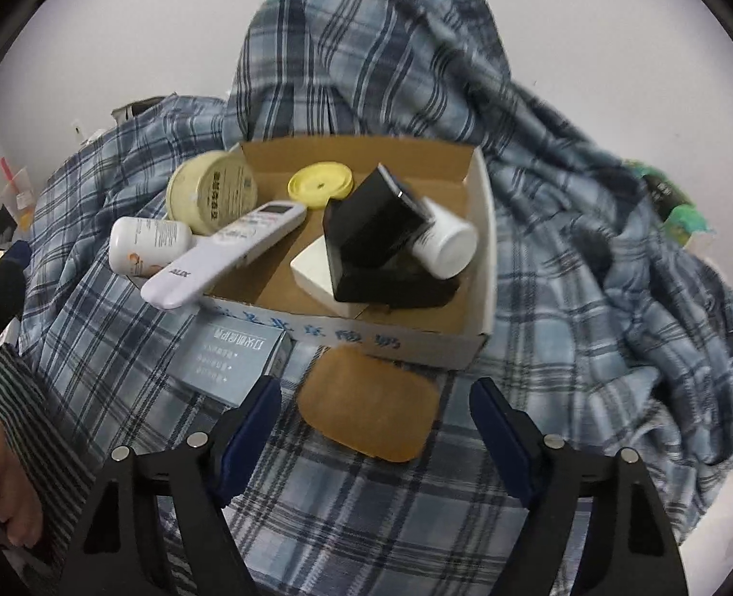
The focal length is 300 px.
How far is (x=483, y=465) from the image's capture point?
118mm

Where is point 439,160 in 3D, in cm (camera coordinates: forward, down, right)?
(23.4, -12.1, 6.4)

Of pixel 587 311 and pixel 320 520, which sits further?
pixel 587 311

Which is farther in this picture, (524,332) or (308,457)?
(524,332)

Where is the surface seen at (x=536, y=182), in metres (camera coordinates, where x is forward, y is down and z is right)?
(0.203, -0.096, 0.140)

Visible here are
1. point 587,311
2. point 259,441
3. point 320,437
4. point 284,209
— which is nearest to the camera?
point 259,441

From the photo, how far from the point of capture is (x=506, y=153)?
0.710 ft

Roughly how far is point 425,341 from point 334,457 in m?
0.071

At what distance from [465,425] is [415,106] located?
239mm

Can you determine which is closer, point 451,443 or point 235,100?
point 451,443

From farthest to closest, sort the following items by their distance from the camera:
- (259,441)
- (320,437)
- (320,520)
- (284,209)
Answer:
(284,209) > (320,437) > (320,520) > (259,441)

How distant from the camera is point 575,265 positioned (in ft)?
0.552

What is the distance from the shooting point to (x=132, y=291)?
0.206 metres

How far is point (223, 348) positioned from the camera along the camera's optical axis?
0.145 m

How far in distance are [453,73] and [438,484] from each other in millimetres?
290

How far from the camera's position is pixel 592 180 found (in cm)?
17.9

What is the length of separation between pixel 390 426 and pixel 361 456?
0.021 meters

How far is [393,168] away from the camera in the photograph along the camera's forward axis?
0.828 feet

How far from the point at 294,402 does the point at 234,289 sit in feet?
0.307

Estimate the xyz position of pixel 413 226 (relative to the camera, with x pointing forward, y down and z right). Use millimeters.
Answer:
(130, -33, 21)

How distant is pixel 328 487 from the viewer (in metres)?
0.118

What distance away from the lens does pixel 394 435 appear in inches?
4.98

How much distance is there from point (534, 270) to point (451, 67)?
17.8 cm
